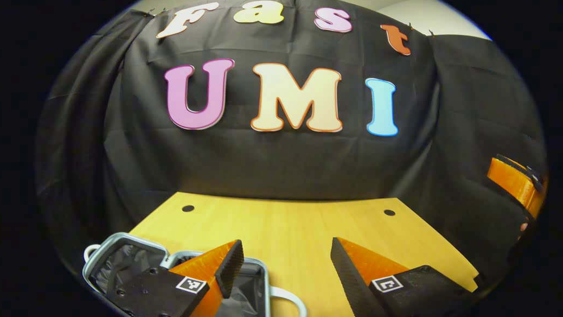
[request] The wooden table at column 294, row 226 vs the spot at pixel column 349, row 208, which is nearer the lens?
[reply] the wooden table at column 294, row 226
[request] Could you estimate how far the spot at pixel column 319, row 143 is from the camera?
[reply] approx. 633 mm
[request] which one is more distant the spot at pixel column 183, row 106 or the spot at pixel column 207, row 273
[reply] the spot at pixel column 183, row 106
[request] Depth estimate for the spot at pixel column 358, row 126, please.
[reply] approx. 627 mm
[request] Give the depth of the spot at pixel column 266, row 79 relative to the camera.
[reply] approx. 558 mm
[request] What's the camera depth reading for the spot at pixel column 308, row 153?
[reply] approx. 648 mm
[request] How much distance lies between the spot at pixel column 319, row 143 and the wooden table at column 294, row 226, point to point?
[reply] approx. 351 mm
